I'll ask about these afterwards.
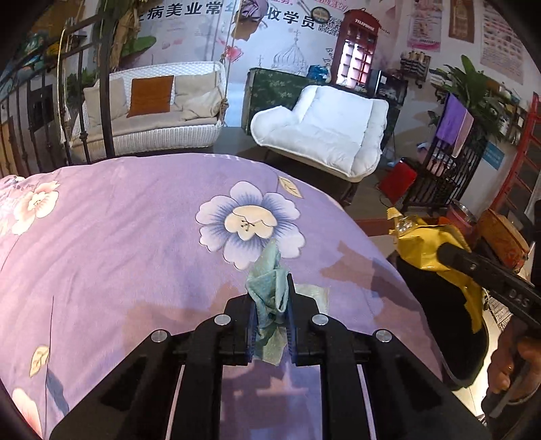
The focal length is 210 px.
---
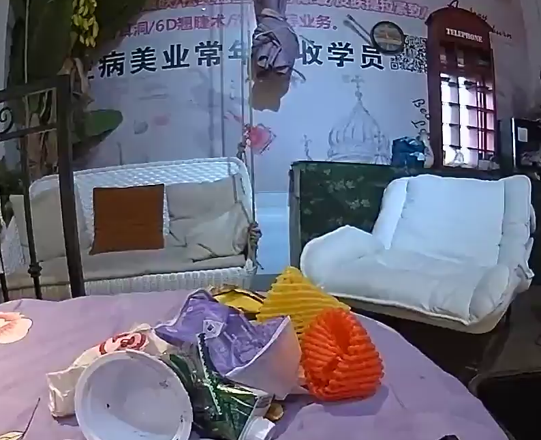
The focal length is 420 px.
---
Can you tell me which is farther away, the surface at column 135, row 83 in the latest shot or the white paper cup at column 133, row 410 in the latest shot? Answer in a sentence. Of the pair the surface at column 135, row 83 in the latest shot and the white paper cup at column 133, row 410 in the latest shot, the one farther out is the surface at column 135, row 83 in the latest shot.
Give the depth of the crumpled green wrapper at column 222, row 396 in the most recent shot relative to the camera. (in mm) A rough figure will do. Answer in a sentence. The z-distance from the camera to the crumpled green wrapper at column 222, row 396 in the most recent shot is 311 mm.
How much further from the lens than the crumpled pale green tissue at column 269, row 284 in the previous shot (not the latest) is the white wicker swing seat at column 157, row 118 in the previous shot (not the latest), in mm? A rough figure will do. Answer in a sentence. The extra depth of the white wicker swing seat at column 157, row 118 in the previous shot (not the latest) over the crumpled pale green tissue at column 269, row 284 in the previous shot (not the latest) is 1004 mm.
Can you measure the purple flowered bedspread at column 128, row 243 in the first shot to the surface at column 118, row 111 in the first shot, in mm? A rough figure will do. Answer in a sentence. Measured in 3D, the distance from the purple flowered bedspread at column 128, row 243 in the first shot to the surface at column 118, row 111 in the first shot is 1663 mm.
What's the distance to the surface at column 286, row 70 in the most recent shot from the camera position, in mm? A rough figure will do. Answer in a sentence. In camera coordinates, the surface at column 286, row 70 in the most recent shot has a depth of 2389 mm.
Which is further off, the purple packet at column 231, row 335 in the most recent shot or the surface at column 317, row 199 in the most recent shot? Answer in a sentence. Given the purple packet at column 231, row 335 in the most recent shot and the surface at column 317, row 199 in the most recent shot, the farther one from the lens is the surface at column 317, row 199 in the most recent shot.
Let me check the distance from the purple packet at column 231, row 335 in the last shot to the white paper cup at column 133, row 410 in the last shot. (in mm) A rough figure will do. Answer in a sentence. distance from the purple packet at column 231, row 335 in the last shot to the white paper cup at column 133, row 410 in the last shot is roughly 111 mm
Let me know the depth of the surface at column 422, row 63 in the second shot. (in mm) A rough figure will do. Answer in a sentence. The camera is separated from the surface at column 422, row 63 in the second shot by 2761 mm.
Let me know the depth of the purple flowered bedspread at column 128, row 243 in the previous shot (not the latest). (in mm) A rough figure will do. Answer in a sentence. The purple flowered bedspread at column 128, row 243 in the previous shot (not the latest) is at a depth of 210 mm.
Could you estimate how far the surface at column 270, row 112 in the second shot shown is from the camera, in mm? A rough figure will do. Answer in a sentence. From the lens, the surface at column 270, row 112 in the second shot shown is about 2742 mm away.
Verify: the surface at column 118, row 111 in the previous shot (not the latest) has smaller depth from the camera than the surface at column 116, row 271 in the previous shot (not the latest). No.
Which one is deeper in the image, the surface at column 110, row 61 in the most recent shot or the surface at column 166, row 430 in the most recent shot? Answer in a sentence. Comparing how far the surface at column 166, row 430 in the most recent shot and the surface at column 110, row 61 in the most recent shot are from the camera, the farther is the surface at column 110, row 61 in the most recent shot.
